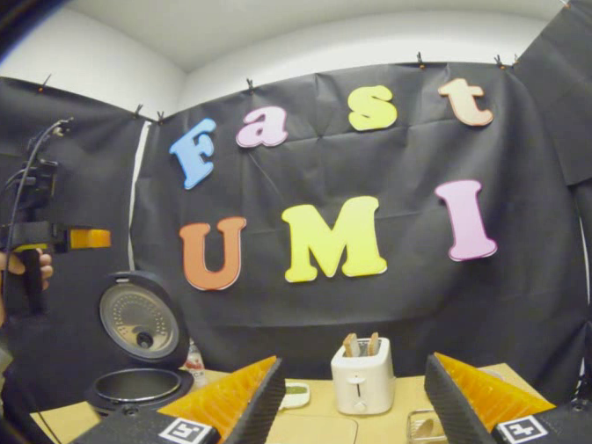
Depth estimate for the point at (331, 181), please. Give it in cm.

104.2 cm.

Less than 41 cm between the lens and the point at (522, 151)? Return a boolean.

False

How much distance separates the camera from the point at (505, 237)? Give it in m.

0.743 m.

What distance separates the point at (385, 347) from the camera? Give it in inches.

23.1 in.

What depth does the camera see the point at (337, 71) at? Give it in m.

1.152 m.

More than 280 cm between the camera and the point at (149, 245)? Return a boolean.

False

